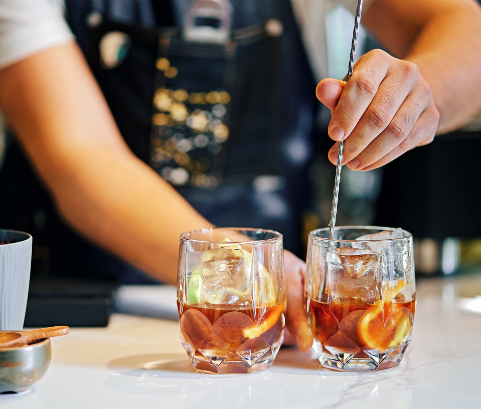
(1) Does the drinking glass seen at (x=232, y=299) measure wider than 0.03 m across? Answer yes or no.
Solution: yes
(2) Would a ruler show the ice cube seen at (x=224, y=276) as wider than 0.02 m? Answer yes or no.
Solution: yes
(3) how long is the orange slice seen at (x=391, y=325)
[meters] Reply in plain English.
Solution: 0.051 m end to end.
